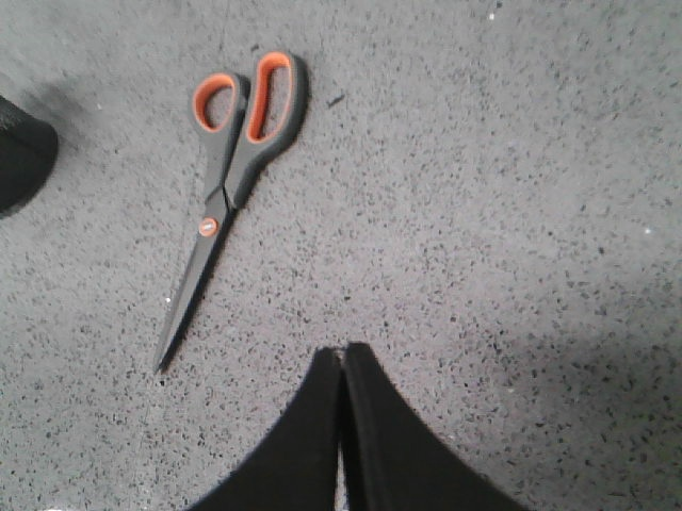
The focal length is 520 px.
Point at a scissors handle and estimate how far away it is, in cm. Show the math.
Position in the image: (257, 149)
Edge pixels: (256, 179), (290, 53)
Size in pixels = √((290 − 256)² + (179 − 53)²) = 131 px
Actual size ≈ 8.1 cm
Distance from the camera = focal length × actual size / size in pixels = 520 × 8.1 / 131 = 32.2 cm
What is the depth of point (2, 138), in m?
0.343
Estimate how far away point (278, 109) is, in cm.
31.6
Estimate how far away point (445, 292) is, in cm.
23.6
